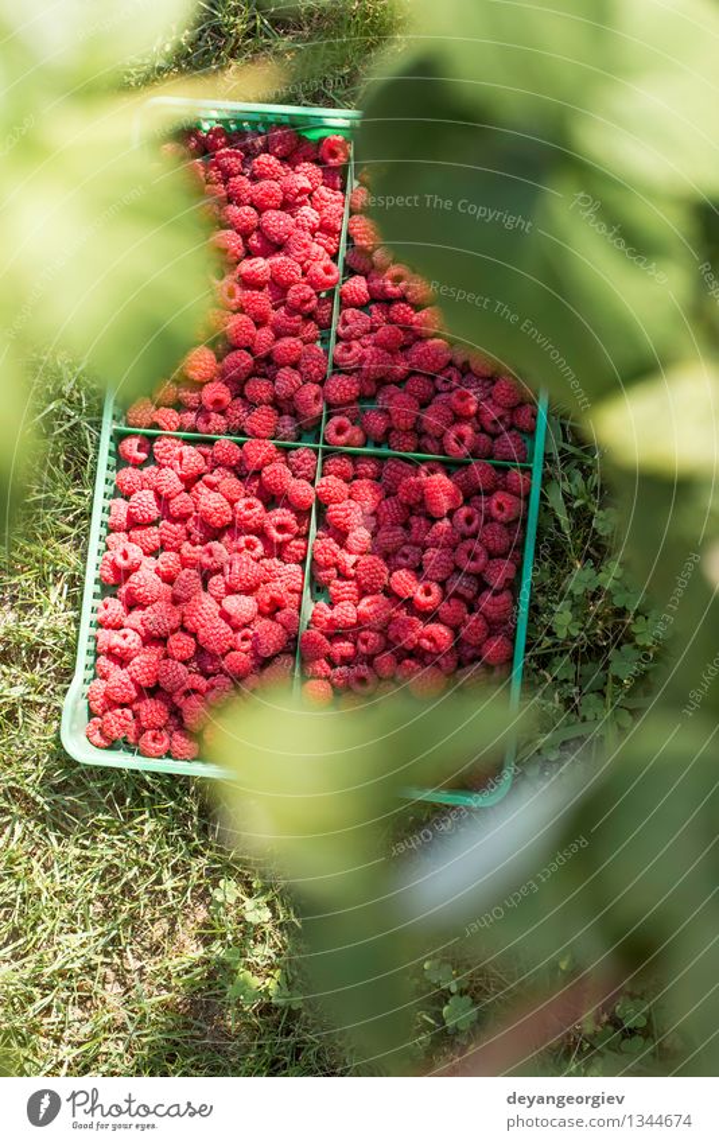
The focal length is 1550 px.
| width (the green plastic crate) | 29.9 cm |
| physical length of the green plastic crate | 46.0 cm |
| camera depth of the green plastic crate | 108.1 cm |
